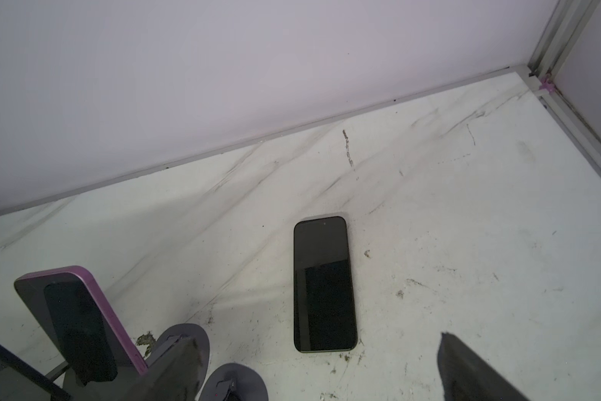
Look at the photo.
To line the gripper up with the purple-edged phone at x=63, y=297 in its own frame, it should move 20 cm to the left and 7 cm down.
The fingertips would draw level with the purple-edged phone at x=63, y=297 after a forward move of 9 cm.
